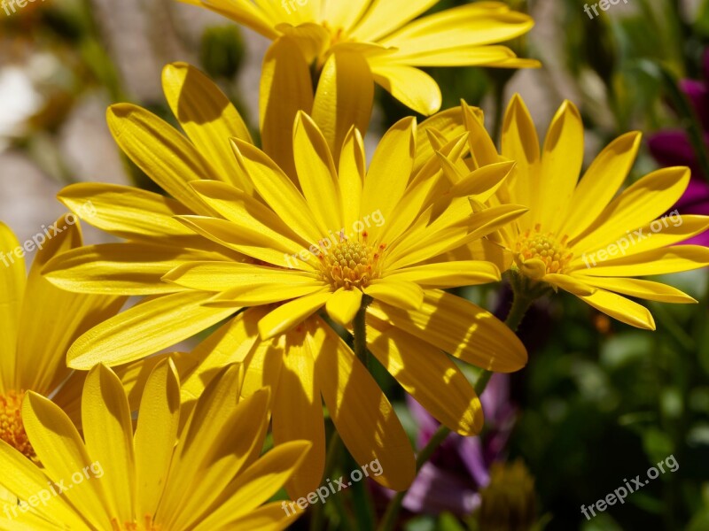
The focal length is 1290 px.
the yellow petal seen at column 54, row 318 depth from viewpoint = 0.177m
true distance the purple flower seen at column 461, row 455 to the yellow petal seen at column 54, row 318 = 0.083m
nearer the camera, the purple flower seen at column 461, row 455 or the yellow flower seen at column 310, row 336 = The yellow flower
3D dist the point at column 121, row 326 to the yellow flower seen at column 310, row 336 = 0.024m
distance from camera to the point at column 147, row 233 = 0.171m
